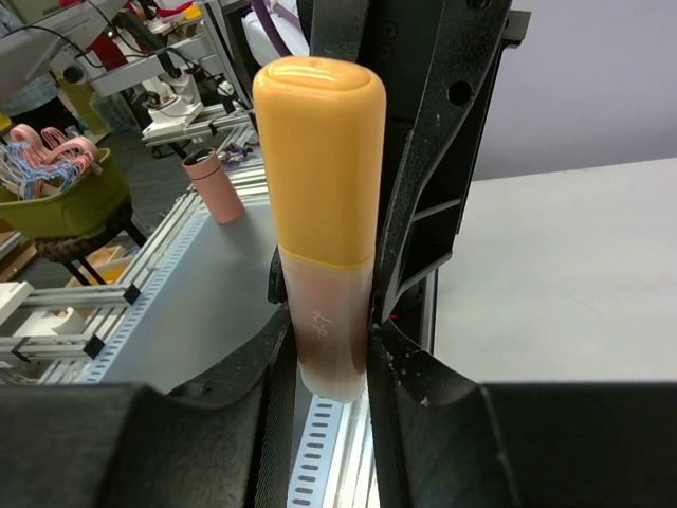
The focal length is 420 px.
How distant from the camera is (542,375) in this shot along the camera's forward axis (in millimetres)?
416

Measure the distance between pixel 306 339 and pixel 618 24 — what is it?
661 mm

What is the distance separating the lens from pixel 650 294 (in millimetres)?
445

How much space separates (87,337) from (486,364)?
0.59 metres

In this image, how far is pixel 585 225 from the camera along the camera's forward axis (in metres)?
0.54

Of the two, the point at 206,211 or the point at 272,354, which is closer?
the point at 272,354

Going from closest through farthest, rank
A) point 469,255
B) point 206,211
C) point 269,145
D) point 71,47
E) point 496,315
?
point 269,145 < point 496,315 < point 469,255 < point 71,47 < point 206,211

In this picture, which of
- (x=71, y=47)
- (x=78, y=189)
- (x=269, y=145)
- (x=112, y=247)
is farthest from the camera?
(x=112, y=247)

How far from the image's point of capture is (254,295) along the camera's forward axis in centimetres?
63.1

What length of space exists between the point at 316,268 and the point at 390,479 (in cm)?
4.6

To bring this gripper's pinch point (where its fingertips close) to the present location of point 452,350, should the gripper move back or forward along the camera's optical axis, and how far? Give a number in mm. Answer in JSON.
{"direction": "forward", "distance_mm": 318}

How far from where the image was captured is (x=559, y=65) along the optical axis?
59.1cm

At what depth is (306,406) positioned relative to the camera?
1.538 feet

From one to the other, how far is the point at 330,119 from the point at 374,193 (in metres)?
0.02

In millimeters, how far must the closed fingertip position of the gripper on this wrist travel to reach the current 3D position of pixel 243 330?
463

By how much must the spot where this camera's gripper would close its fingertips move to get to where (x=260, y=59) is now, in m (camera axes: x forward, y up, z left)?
(0.292, 0.230, 0.079)

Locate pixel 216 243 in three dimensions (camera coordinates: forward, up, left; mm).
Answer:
(768, 20, 224)

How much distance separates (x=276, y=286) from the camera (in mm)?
113

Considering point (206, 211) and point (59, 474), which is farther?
point (206, 211)

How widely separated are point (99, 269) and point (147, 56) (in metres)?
1.79

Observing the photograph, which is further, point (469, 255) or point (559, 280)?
point (469, 255)

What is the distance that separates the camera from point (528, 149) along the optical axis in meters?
0.69

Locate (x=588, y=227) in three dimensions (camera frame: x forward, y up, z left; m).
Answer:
(0.541, 0.037, -0.332)

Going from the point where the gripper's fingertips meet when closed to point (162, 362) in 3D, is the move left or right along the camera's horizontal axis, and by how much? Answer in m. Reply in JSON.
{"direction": "left", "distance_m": 0.245}

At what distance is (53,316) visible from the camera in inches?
28.08

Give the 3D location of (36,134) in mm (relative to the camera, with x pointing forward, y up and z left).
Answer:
(1211, 355, 889)
